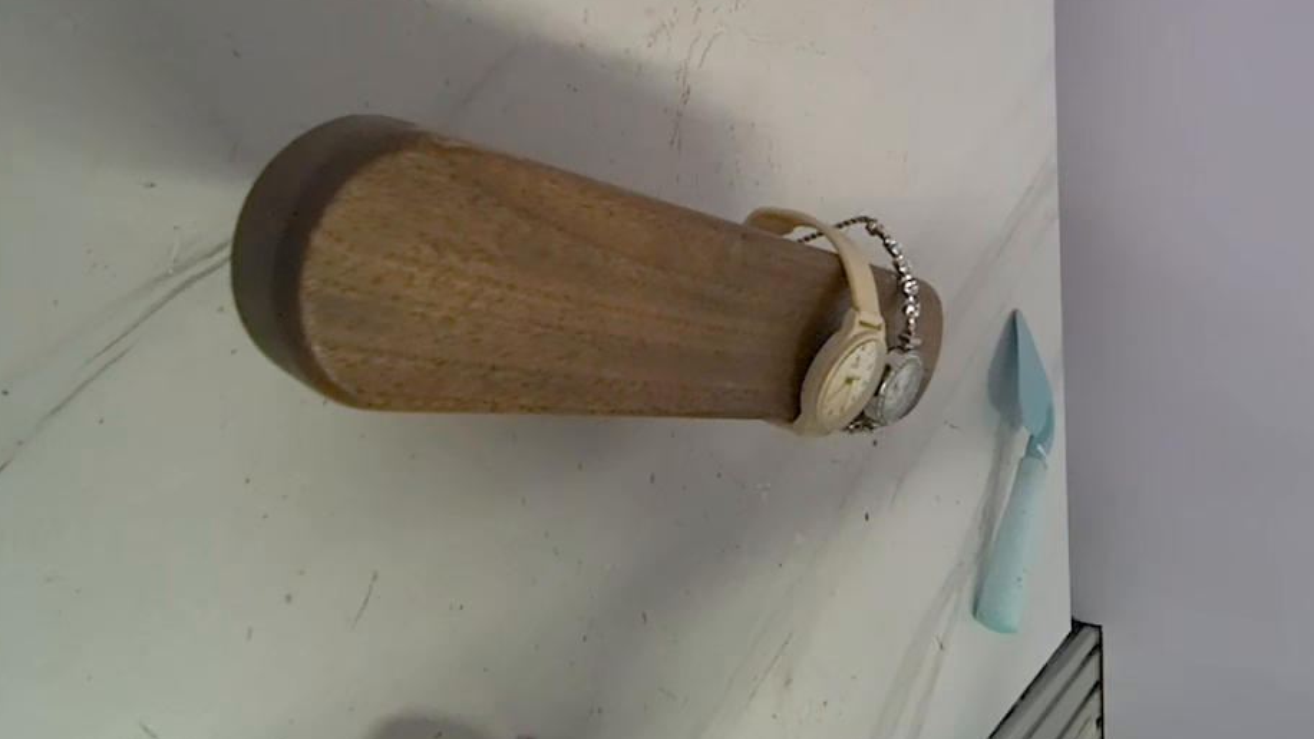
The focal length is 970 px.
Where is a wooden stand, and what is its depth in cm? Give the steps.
Pixel: (452, 280)
Endpoints: (500, 412), (570, 174)
Size in pixels = √((570 - 500)² + (412 - 174)²) = 248 px
Real size ≈ 4.7 cm
Distance from the camera = focal length · real size / size in pixels = 970 · 4.7 / 248 = 18.4 cm
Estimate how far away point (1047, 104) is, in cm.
72.3
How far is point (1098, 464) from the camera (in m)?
0.80
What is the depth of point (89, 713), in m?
0.21
